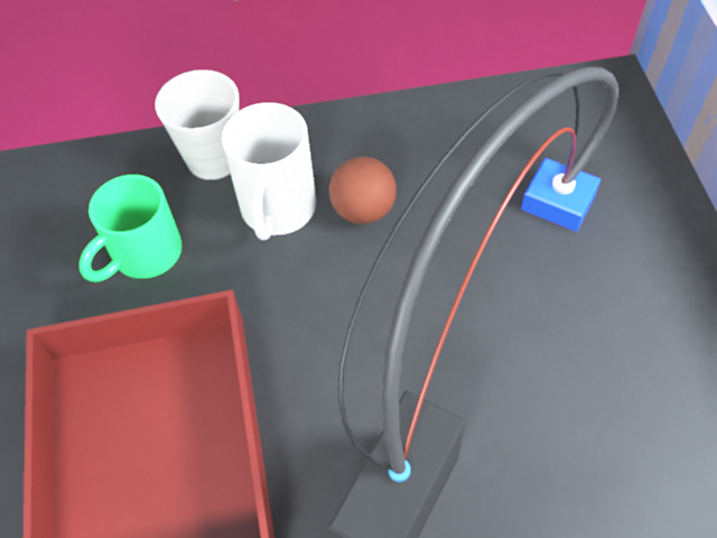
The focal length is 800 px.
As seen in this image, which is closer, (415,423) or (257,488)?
(415,423)

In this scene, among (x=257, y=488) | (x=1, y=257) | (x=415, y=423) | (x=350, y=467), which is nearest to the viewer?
(x=415, y=423)

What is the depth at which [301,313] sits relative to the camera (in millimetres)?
792

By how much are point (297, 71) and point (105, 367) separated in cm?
135.4

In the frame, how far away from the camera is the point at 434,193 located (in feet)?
2.84

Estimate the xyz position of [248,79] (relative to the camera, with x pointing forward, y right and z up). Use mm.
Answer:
(1975, -271, 467)

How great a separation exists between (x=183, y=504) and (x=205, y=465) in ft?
0.12

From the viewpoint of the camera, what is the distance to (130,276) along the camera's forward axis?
82.1 centimetres

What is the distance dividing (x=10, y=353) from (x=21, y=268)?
0.10 meters

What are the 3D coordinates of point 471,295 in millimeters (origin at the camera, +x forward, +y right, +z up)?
(796, 111, -26)

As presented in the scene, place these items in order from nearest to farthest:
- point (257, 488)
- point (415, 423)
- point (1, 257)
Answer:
point (415, 423) → point (257, 488) → point (1, 257)

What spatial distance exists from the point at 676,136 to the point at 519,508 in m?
0.47

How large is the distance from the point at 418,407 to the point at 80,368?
0.35m

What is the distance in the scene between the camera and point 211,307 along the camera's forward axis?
75.1 centimetres

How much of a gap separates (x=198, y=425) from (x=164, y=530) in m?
0.10

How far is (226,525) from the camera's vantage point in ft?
2.23

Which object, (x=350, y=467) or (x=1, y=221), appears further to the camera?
(x=1, y=221)

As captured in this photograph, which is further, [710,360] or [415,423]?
[710,360]

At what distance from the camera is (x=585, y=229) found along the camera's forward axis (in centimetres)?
83.3

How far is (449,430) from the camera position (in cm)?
62.2

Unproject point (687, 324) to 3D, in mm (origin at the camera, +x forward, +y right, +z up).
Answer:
(770, 315, -53)

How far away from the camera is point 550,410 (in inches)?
28.67

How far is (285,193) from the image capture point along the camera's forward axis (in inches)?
31.09
